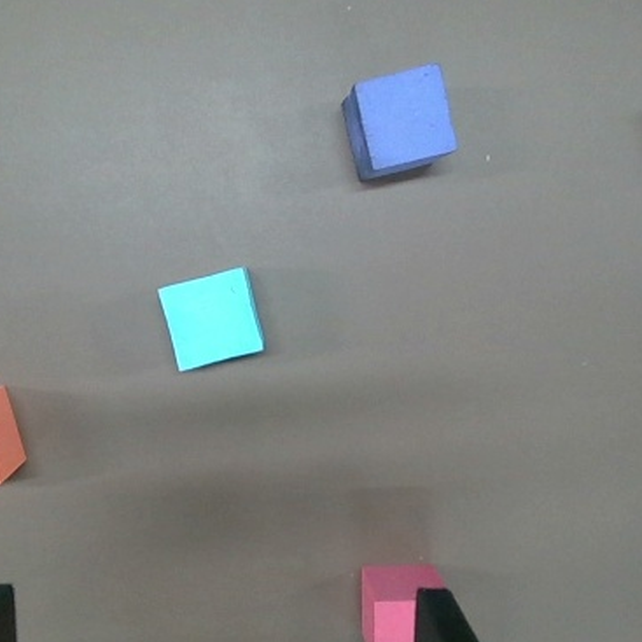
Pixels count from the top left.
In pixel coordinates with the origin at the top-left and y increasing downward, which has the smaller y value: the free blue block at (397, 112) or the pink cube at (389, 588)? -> The free blue block.
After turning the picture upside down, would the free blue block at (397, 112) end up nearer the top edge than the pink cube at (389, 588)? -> No.
